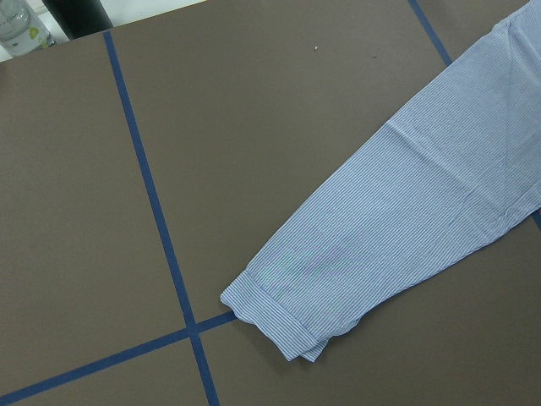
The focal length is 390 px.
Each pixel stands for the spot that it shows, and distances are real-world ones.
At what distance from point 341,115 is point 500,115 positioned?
0.194 m

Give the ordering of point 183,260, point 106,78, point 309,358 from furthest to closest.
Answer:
1. point 106,78
2. point 183,260
3. point 309,358

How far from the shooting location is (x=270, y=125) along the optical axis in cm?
47.8

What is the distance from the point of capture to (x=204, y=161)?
46.5 cm

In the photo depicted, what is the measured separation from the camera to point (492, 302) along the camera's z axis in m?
0.416

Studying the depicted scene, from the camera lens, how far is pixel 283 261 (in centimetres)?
42.8

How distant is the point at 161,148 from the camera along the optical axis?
470mm

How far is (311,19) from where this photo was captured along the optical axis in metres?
0.523

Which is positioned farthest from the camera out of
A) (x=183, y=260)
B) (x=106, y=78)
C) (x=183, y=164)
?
(x=106, y=78)

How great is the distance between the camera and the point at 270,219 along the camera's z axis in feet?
1.460

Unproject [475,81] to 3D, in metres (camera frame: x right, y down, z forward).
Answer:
(0.256, -0.155, 0.492)

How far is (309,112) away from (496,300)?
0.970 feet

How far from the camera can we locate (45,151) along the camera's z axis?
47.0cm

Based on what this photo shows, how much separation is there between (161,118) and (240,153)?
108 millimetres

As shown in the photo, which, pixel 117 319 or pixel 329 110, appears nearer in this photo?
pixel 117 319

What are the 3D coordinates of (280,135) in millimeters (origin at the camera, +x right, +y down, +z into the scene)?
(11, -84, 474)

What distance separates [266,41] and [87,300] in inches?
14.94

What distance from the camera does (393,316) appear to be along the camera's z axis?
41.3cm

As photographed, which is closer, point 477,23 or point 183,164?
point 183,164

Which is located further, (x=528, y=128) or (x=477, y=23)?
(x=477, y=23)

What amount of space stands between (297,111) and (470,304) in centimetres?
29.2

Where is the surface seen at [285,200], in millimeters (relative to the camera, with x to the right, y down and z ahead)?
(17, -6, 452)

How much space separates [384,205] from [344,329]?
0.144 m
